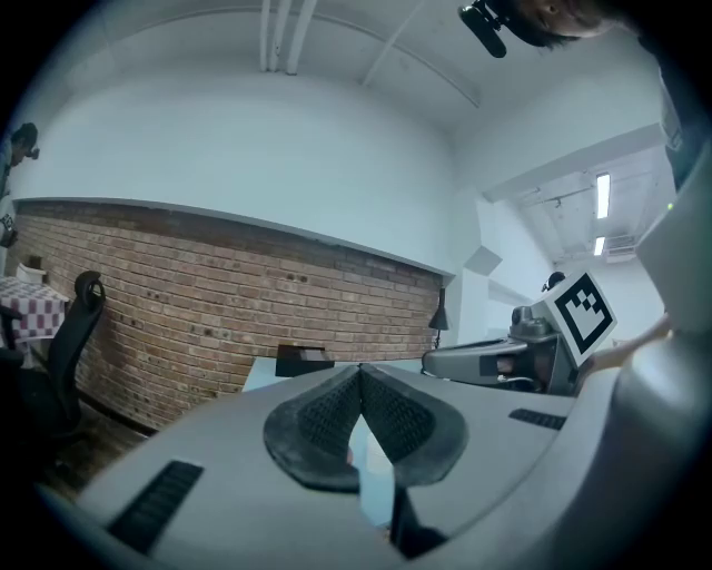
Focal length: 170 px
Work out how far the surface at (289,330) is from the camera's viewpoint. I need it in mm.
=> Close to 835 millimeters.
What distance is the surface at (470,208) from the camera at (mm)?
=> It's roughly 1123 millimeters from the lens.
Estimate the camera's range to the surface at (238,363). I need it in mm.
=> Somewhere near 710 millimeters.
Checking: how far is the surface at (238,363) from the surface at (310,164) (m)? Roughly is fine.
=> My estimate is 1.14 meters.
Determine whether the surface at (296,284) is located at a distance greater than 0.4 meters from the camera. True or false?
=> True
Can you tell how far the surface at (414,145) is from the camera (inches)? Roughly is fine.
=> About 45 inches from the camera.
